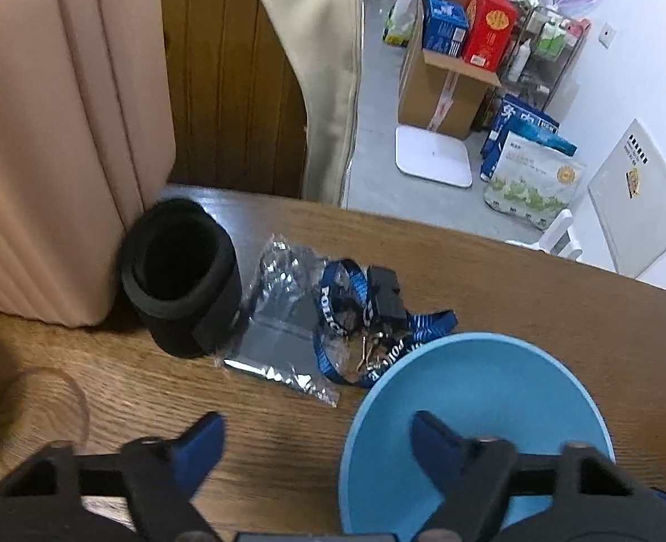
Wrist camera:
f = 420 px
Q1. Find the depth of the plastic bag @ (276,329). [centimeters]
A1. 24.6 centimetres.

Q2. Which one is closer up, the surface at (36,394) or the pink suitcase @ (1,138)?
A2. The pink suitcase @ (1,138).

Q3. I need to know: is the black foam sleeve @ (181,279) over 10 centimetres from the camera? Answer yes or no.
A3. Yes.

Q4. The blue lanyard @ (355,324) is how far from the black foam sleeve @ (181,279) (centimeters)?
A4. 10.7 centimetres.

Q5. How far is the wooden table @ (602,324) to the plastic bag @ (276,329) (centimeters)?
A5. 27.0 centimetres.

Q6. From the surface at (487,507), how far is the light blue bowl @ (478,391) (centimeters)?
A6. 14.7 centimetres.

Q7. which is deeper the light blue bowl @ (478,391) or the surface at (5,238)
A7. The light blue bowl @ (478,391).

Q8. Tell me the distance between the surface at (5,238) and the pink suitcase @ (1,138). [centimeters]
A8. 5.9 centimetres.

